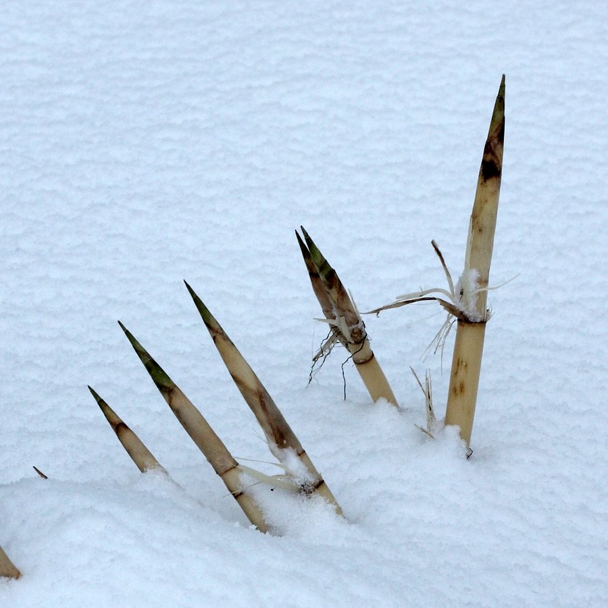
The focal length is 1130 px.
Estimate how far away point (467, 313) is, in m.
0.655
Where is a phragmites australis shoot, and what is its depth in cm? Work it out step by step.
Position in the image: (265, 411)
Edges: (184, 282), (338, 513)
Size in pixels = sqrt((338 - 184)**2 + (513 - 282)**2) = 278 px
Actual size ~ 15.5 cm
Distance = focal length * actual size / size in pixels = 1130 * 15.5 / 278 = 63.0 cm
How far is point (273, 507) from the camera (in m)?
0.653
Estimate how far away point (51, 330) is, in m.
0.855
